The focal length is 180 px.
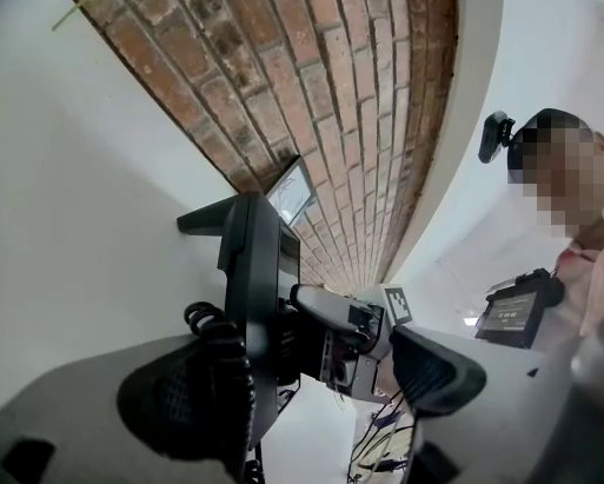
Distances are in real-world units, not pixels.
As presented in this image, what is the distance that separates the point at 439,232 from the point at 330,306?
1.33m

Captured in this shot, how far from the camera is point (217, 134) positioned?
29.5cm

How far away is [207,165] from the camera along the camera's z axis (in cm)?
32.0

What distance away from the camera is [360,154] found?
1.564 ft

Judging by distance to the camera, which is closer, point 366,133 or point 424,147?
point 366,133

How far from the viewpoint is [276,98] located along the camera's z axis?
28.2 cm

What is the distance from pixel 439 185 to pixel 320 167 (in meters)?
0.53

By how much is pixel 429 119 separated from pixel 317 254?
2.408 ft

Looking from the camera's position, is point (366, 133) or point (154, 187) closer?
point (154, 187)

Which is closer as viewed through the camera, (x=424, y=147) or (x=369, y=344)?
(x=369, y=344)

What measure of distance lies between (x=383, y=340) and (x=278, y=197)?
1.158 ft

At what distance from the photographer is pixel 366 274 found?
1787mm

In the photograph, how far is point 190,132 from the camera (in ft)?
0.88

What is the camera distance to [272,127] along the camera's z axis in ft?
1.08

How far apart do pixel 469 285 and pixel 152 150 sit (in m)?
4.13

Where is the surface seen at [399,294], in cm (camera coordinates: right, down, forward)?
(13.8, 7.6, 22.7)

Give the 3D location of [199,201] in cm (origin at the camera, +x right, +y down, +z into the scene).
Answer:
(-15.6, -6.1, 24.8)

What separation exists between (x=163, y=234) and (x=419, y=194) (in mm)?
1027

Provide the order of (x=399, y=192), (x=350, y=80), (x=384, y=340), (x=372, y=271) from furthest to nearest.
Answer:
(x=372, y=271) > (x=399, y=192) > (x=350, y=80) > (x=384, y=340)

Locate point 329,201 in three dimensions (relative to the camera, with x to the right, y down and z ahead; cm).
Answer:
(9.2, -13.8, 59.7)

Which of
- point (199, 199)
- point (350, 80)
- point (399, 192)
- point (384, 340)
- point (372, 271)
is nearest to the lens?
point (384, 340)

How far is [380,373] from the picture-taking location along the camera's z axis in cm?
17.2

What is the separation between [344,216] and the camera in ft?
2.32
